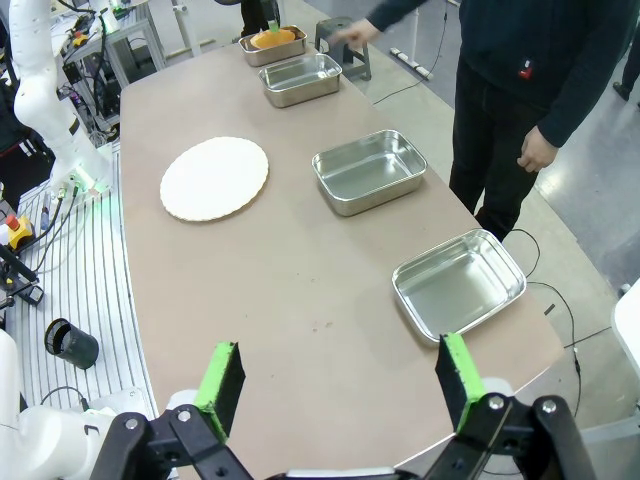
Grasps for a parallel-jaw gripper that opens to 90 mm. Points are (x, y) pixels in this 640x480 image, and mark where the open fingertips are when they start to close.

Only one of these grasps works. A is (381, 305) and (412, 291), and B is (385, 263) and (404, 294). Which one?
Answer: A

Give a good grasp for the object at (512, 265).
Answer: [[415, 251], [434, 280]]

